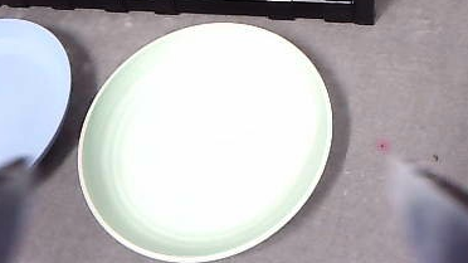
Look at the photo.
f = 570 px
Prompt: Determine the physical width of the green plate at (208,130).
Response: 20.1 centimetres

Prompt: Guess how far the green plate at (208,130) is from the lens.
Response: 46.1 centimetres

